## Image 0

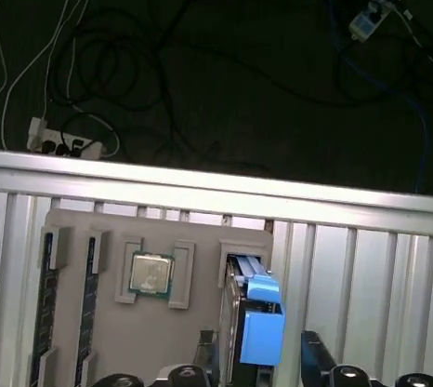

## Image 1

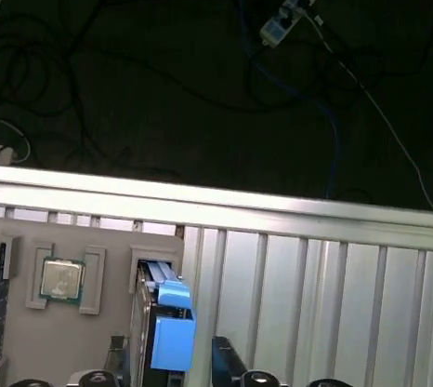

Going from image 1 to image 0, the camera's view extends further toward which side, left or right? left
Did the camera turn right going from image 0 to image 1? yes
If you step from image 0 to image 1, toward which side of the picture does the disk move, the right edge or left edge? left edge
